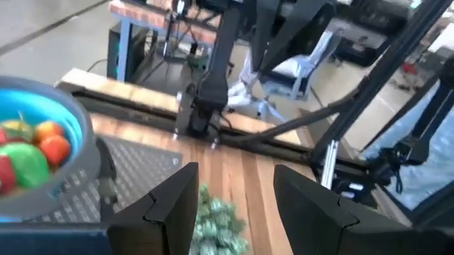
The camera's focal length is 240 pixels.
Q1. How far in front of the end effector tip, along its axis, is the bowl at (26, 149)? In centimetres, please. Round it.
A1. 13

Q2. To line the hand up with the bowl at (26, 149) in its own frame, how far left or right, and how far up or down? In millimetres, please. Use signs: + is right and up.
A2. -202, -41

